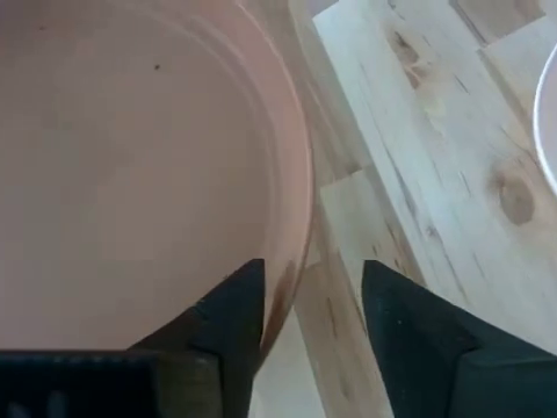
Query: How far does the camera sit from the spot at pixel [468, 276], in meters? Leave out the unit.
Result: 0.217
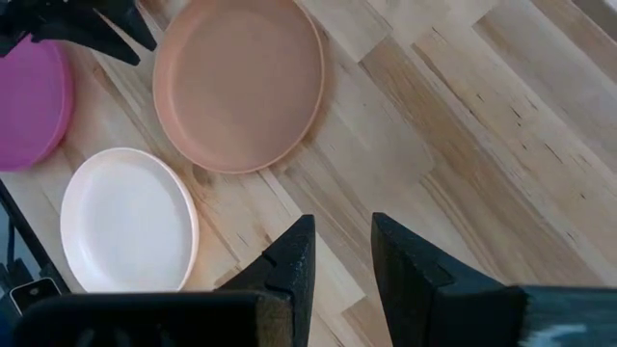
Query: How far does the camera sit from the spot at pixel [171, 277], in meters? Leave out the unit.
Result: 0.358
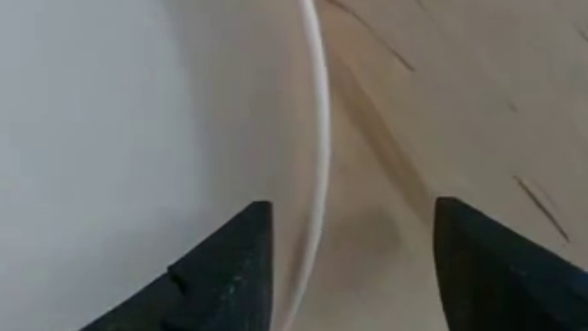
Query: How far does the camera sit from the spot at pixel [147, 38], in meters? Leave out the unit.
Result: 0.123
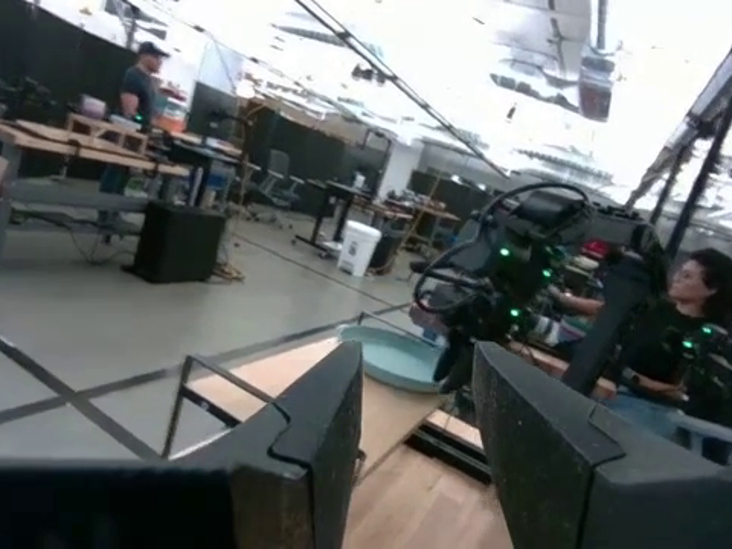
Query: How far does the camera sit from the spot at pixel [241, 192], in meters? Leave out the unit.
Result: 5.565
